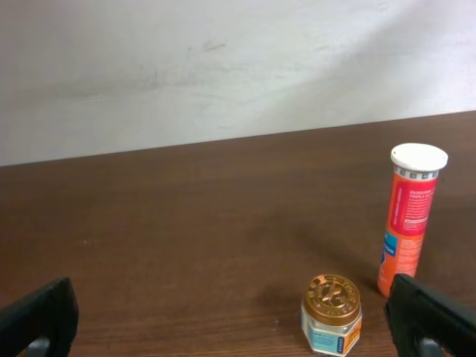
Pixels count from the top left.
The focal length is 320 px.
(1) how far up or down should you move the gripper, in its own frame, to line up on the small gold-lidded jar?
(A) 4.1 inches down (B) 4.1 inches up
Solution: (A)
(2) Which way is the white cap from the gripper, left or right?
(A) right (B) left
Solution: (A)
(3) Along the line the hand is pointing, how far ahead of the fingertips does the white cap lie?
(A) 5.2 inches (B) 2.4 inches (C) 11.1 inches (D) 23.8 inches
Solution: (A)
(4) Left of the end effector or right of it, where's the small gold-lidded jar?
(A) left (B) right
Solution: (B)
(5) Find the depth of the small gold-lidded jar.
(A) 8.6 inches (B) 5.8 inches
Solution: (A)
